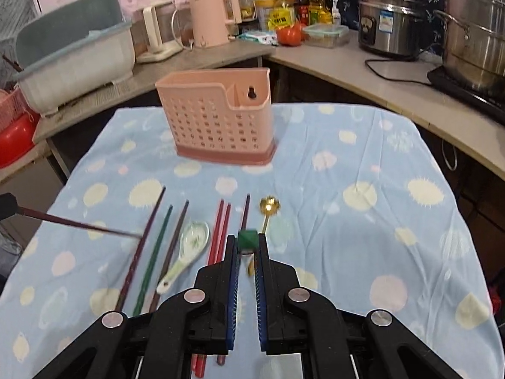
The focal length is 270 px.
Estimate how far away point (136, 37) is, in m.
0.875
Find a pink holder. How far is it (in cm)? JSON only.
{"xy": [218, 118], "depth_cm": 40.2}
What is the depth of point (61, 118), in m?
0.608
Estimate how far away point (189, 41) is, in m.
0.987
